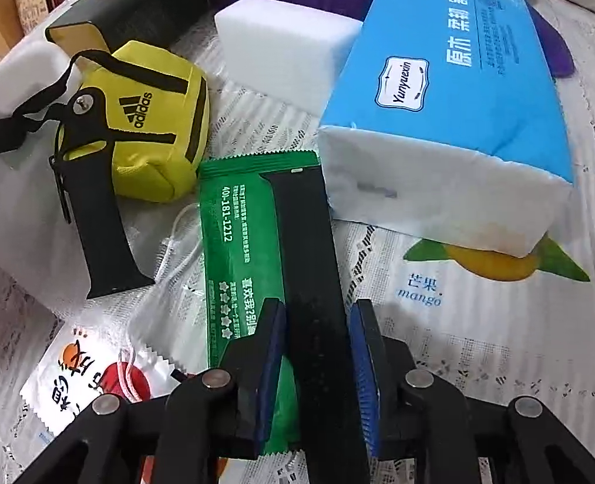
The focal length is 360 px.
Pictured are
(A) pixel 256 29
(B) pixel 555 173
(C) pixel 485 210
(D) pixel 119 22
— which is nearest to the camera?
(B) pixel 555 173

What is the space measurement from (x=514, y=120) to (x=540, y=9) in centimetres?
27.5

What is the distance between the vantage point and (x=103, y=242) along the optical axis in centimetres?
13.2

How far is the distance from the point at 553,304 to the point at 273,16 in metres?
0.187

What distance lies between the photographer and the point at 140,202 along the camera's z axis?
16.9 centimetres

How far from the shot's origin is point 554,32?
17.6 centimetres

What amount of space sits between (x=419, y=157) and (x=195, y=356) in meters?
0.108

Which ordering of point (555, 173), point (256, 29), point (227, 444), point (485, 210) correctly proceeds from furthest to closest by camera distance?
point (256, 29) → point (485, 210) → point (555, 173) → point (227, 444)

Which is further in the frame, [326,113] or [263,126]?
[263,126]

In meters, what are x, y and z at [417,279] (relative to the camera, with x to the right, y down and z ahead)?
(0.047, 0.015, 0.136)

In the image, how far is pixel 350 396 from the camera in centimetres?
11.1

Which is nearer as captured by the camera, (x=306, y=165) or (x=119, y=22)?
(x=306, y=165)

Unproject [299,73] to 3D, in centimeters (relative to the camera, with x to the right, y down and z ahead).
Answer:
(0.0, -8.3, 16.5)

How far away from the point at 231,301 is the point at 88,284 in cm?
7.6

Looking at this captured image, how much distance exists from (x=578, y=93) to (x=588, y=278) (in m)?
0.142

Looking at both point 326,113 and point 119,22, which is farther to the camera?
point 119,22

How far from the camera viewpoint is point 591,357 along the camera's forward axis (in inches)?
4.20

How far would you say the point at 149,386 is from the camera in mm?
124

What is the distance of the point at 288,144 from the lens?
17.9 cm

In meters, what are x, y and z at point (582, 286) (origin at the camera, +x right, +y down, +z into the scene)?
(0.124, 0.022, 0.122)

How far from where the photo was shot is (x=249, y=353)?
0.093 m

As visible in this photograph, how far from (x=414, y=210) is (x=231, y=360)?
8.3cm

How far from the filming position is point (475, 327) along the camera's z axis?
0.123m
